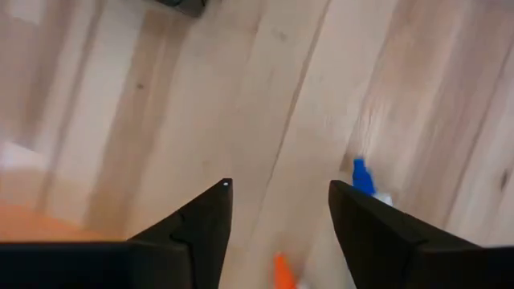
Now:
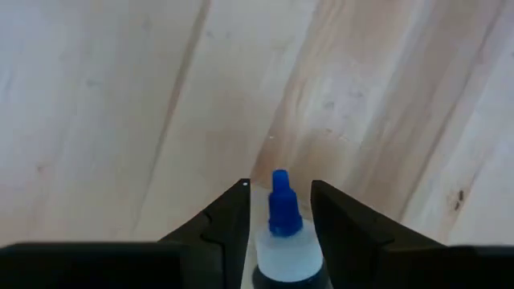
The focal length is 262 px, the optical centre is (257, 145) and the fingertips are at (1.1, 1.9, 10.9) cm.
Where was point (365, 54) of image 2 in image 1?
[414, 82]
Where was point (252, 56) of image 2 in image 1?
[337, 90]
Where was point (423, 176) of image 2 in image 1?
[470, 163]
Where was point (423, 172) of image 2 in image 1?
[469, 160]
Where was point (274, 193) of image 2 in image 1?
[354, 174]
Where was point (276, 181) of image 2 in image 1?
[359, 167]
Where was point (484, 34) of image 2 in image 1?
[503, 60]
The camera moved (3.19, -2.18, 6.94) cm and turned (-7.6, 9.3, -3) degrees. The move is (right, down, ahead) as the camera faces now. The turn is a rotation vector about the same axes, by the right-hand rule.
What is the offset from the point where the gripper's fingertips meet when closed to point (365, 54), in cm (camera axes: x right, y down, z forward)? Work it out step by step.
In image 1: (414, 82)
Lens distortion: small
With the camera's turn undone = (414, 82) rotated by (7.6, -9.3, 3) degrees = (369, 58)
Disparity in x = 369 - 365 = 4 px, too small to triangulate
Depth: about 12.0 cm
Right of the camera = (x - centre x) * depth / focal length = (365 - 257) * 12.0 / 262 = 4.9 cm
Down from the camera = (y - centre y) * depth / focal length = (54 - 145) * 12.0 / 262 = -4.2 cm
Offset = (right, down, depth) - fingertips = (4.9, -4.2, 12.0) - (1.1, 1.9, 10.9) = (3.8, -6.1, 1.1) cm
Between the fingers? no
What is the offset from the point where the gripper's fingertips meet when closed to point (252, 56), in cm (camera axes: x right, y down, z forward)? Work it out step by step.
In image 1: (337, 90)
Lens distortion: small
With the camera's turn undone = (337, 90) rotated by (7.6, -9.3, 3) degrees = (298, 58)
Disparity in x = 298 - 252 = 46 px
Pixels from centre = 298 - 257 = 41 px
Depth = (focal length * move right - pixels from centre * move ahead) / disparity = (262 * 3.19 - 41 * 6.94) / 46 = (835.78 - 284.54) / 46 = 551.24 / 46 = 12.0 cm
Right of the camera = (x - centre x) * depth / focal length = (252 - 257) * 12.0 / 262 = -0.2 cm
Down from the camera = (y - centre y) * depth / focal length = (56 - 145) * 12.0 / 262 = -4.1 cm
Offset = (right, down, depth) - fingertips = (-0.2, -4.1, 12.0) - (1.1, 1.9, 10.9) = (-1.3, -6.0, 1.1) cm
Between the fingers? no
